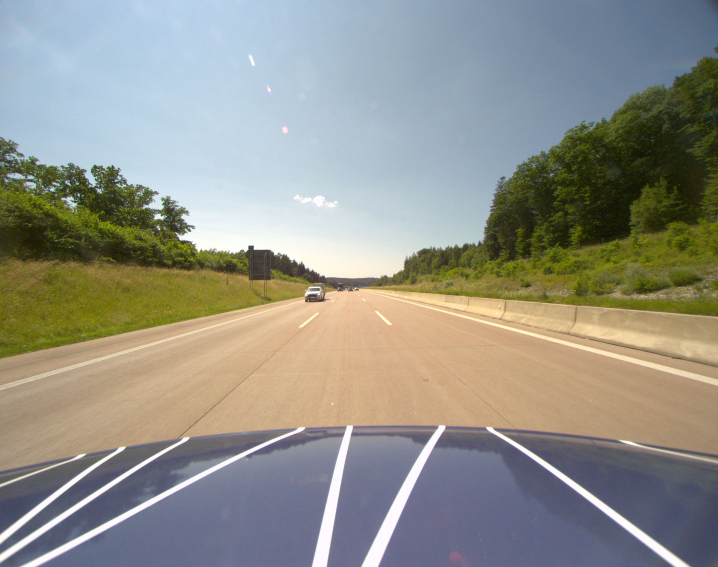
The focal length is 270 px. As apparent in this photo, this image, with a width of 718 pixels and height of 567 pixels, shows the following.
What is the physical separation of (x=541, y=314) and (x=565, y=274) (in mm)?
45455

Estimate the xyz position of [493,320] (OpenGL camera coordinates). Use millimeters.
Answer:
(5730, -1593, -11920)

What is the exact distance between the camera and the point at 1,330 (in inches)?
355

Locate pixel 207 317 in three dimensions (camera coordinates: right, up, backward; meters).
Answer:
(-9.23, -2.09, -16.15)

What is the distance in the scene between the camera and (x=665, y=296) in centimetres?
2671

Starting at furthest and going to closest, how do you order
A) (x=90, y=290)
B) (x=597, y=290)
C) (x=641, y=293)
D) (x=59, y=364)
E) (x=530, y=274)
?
1. (x=530, y=274)
2. (x=597, y=290)
3. (x=641, y=293)
4. (x=90, y=290)
5. (x=59, y=364)

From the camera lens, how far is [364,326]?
1099cm

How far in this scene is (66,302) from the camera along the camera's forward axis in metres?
12.7

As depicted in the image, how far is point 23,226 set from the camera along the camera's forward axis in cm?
1502

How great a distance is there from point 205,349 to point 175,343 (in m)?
1.82

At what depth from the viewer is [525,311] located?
10.1 metres

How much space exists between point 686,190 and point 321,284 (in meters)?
66.1

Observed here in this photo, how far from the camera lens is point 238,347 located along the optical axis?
768 cm

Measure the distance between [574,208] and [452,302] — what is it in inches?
2602

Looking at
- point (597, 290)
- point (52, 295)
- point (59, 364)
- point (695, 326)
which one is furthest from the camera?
point (597, 290)

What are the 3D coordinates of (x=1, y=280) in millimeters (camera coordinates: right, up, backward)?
(-16265, 107, -11806)

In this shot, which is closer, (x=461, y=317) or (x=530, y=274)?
(x=461, y=317)

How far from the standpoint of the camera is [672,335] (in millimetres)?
5518

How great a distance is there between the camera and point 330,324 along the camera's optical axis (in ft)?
39.0

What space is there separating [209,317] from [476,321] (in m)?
14.9

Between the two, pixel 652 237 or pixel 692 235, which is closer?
pixel 692 235

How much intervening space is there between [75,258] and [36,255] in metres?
2.34

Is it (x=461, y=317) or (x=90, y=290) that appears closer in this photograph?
(x=461, y=317)
